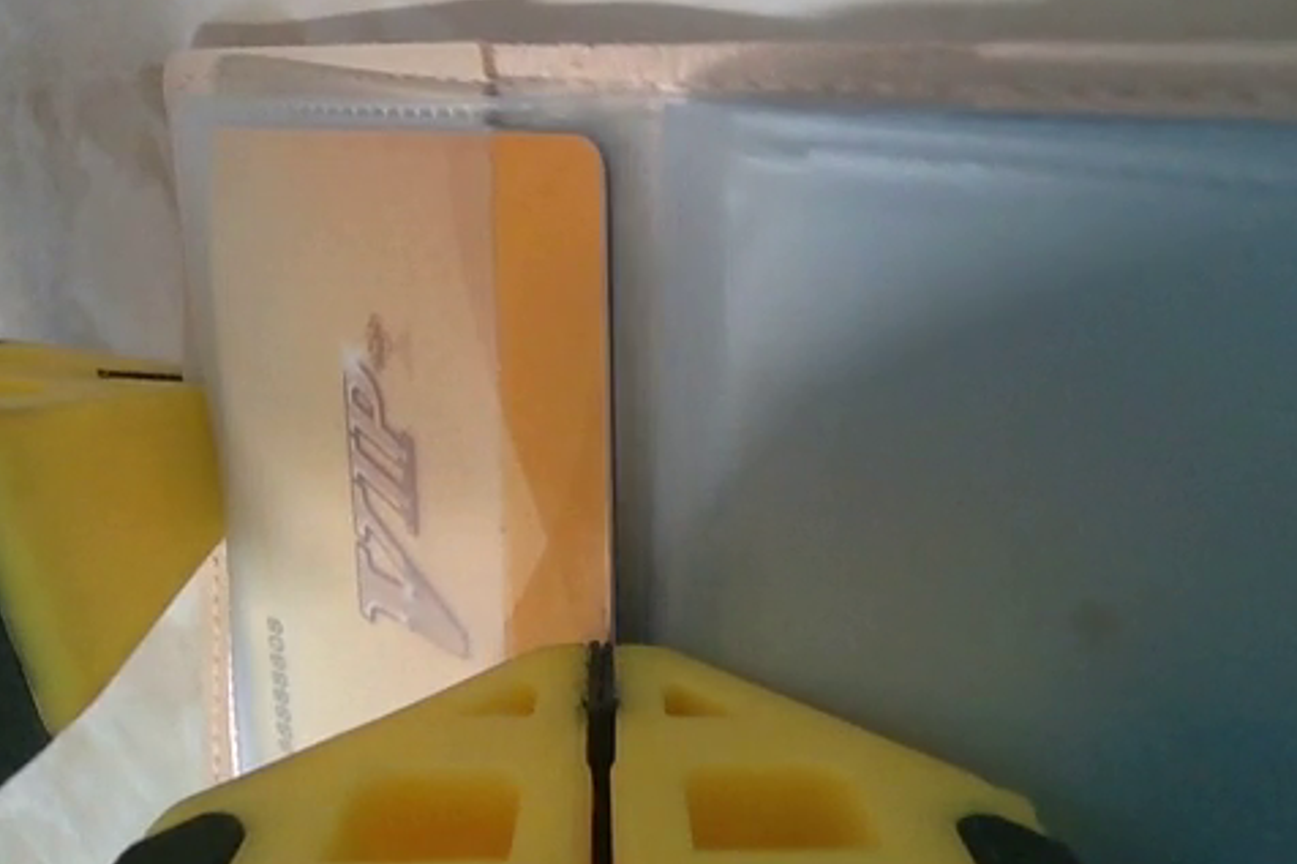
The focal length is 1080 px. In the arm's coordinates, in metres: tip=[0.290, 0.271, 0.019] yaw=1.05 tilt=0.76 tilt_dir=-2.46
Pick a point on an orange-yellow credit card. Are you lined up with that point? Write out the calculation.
Orange-yellow credit card: pixel (410, 423)
Going straight down, the gripper lands at: (662, 664)
Gap right in the picture ≈ -0.024 m
Gap up in the picture ≈ 0.021 m
Picture right, in the arm's axes = (cos(yaw), sin(yaw)) = (cos(1.05), sin(1.05)) = (0.498, 0.867)
Picture up, in the arm's axes = (-sin(yaw), cos(yaw)) = (-0.867, 0.498)
Move = gap right × picture right + gap up × picture up = -0.024 × (0.498, 0.867) + 0.021 × (-0.867, 0.498) = (-0.030, -0.010) m
New position = tip + move = (0.290, 0.271) + (-0.030, -0.010) = (0.260, 0.261) m
Distance to move = √((-0.030)² + (-0.010)²) = 0.032 m
Lined up (within 0.02 m)? 0.032 ≥ 0.02, so no
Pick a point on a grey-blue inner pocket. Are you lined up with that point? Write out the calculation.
Grey-blue inner pocket: pixel (1066, 532)
Going straight down, the gripper lands at: (662, 664)
Gap right in the picture ≈ 0.034 m
Gap up in the picture ≈ 0.023 m
Picture right, in the arm's axes = (cos(yaw), sin(yaw)) = (cos(1.05), sin(1.05)) = (0.498, 0.867)
Picture up, in the arm's axes = (-sin(yaw), cos(yaw)) = (-0.867, 0.498)
Move = gap right × picture right + gap up × picture up = 0.034 × (0.498, 0.867) + 0.023 × (-0.867, 0.498) = (-0.003, 0.041) m
New position = tip + move = (0.290, 0.271) + (-0.003, 0.041) = (0.287, 0.312) m
Distance to move = √((-0.003)² + 0.041²) = 0.041 m
Lined up (within 0.02 m)? 0.041 ≥ 0.02, so no
